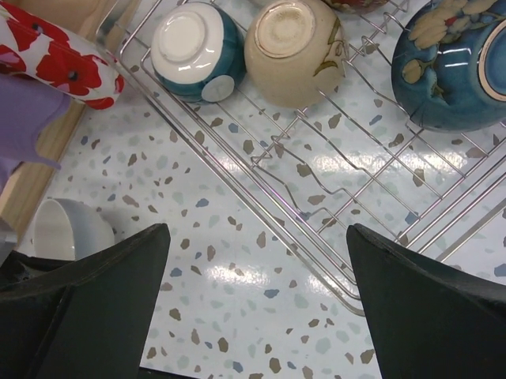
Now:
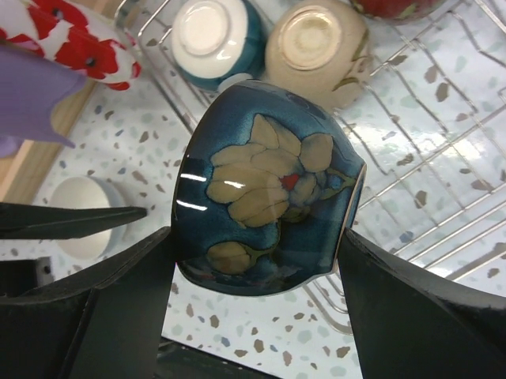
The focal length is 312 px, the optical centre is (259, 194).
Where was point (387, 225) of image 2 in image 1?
[389, 209]
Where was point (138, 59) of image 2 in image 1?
[121, 73]
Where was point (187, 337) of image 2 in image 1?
[195, 369]
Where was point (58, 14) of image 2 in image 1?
[38, 29]
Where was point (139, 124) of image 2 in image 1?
[126, 148]
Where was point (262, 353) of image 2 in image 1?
[279, 373]
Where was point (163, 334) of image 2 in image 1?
[167, 368]
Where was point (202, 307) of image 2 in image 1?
[209, 331]
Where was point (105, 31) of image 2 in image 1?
[87, 50]
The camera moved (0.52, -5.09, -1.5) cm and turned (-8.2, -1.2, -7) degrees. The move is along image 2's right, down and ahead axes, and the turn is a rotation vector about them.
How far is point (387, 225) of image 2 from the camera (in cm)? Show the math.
Same point in image 1: (389, 209)
Lens distortion: small
With the camera's turn undone = (389, 209) rotated by (8.2, 1.2, 7) degrees = (397, 181)
Disparity in y = 181 − 225 = -44 px
Pixels from centre = 181 − 194 = -13 px
Depth = (focal length × move down − pixels from centre × move ahead) ÷ disparity = (312 × (-5.09) − (-13) × (-1.5)) ÷ (-44) = (-1588.08 − 19.5) ÷ (-44) = -1607.58 ÷ (-44) = 36.5 cm
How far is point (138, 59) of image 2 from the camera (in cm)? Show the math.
Same point in image 1: (121, 73)
Lens distortion: small
With the camera's turn undone = (121, 73) rotated by (8.2, 1.2, 7) degrees = (138, 3)
Disparity in y = 3 − 59 = -56 px
Pixels from centre = 3 − 194 = -191 px
Depth = (focal length × move down − pixels from centre × move ahead) ÷ disparity = (312 × (-5.09) − (-191) × (-1.5)) ÷ (-56) = (-1588.08 − 286.5) ÷ (-56) = -1874.58 ÷ (-56) = 33.5 cm
